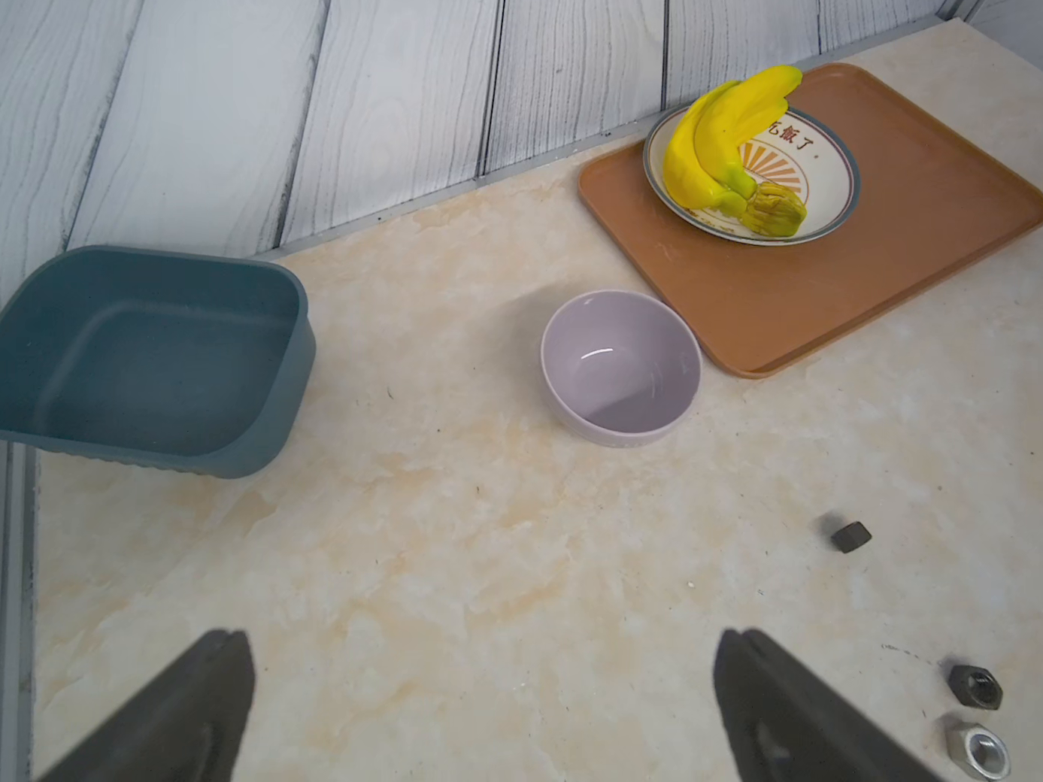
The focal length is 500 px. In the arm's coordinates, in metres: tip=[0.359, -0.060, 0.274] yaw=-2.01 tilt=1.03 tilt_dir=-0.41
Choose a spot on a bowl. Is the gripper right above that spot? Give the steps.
Bowl: at (617, 362)
Spot straight below the gripper: (487, 683)
Gap right in the image ≈ 0.106 m
Gap up in the image ≈ 0.201 m
Image right, in the arm's axes = (cos(yaw), sin(yaw)) = (cos(-2.01), sin(-2.01)) = (-0.425, -0.905)
Image up, in the arm's axes = (-sin(yaw), cos(yaw)) = (0.905, -0.425)
Move = gap right × image right + gap up × image up = 0.106 × (-0.425, -0.905) + 0.201 × (0.905, -0.425) = (0.137, -0.181) m
Goal = tip + move = (0.359, -0.060) + (0.137, -0.181) = (0.496, -0.241) m
Length of the move = √(0.137² + (-0.181)²) = 0.227 m
Lined up (within 0.02 m)? 0.227 ≥ 0.02, so no
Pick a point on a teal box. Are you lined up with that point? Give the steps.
Teal box: at (274, 419)
Spot straight below the gripper: (487, 683)
Gap right in the image ≈ -0.151 m
Gap up in the image ≈ 0.153 m
Image right, in the arm's axes = (cos(yaw), sin(yaw)) = (cos(-2.01), sin(-2.01)) = (-0.425, -0.905)
Image up, in the arm's axes = (-sin(yaw), cos(yaw)) = (0.905, -0.425)
Move = gap right × image right + gap up × image up = -0.151 × (-0.425, -0.905) + 0.153 × (0.905, -0.425) = (0.203, 0.072) m
Goal = tip + move = (0.359, -0.060) + (0.203, 0.072) = (0.562, 0.012) m
Length of the move = √(0.203² + 0.072²) = 0.215 m
Lined up (within 0.02 m)? 0.215 ≥ 0.02, so no
